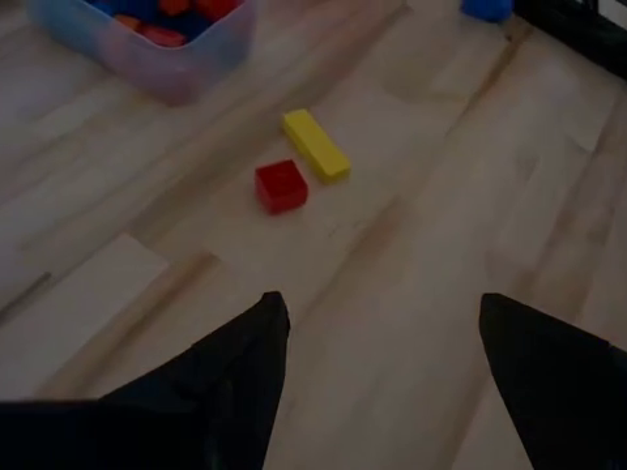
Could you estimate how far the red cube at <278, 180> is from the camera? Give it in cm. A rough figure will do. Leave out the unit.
32
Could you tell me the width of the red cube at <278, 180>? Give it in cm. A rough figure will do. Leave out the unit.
4
